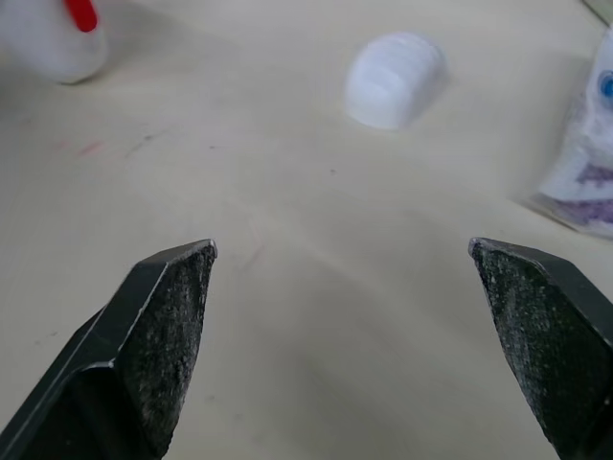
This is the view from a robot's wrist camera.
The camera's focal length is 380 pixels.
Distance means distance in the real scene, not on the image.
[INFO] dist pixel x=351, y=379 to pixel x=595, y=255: 4 inches
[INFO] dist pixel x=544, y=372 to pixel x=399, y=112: 6 inches
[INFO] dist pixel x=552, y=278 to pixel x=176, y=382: 3 inches
